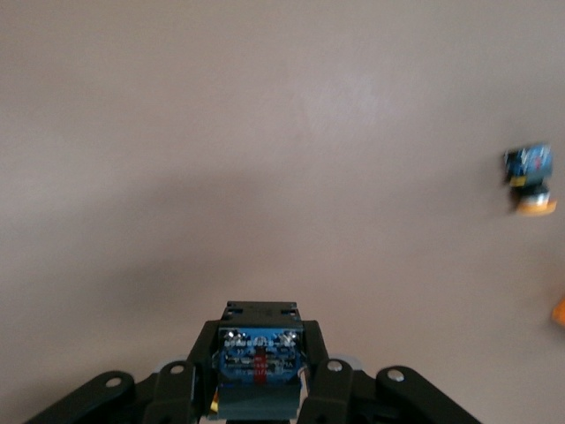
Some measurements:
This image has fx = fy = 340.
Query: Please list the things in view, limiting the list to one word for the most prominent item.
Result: Gripper
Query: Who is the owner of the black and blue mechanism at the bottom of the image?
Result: The photograph does not show who owns the mechanism, so I cannot tell.
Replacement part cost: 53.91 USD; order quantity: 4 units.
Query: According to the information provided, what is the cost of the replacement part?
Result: The replacement part costs 53.91 USD.
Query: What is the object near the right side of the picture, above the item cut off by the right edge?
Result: It is a small, blurred object with a blue and black upper part and an orange base, though its exact identity is unclear.
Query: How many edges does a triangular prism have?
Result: Nine edges
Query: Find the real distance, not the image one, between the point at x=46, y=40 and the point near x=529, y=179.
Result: 54.4 cm
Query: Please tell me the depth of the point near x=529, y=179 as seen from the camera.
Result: Around 38.7 cm.
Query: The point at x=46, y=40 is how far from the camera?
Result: Somewhere near 34.8 cm.
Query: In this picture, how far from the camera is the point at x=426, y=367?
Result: 45.6 cm from the camera.
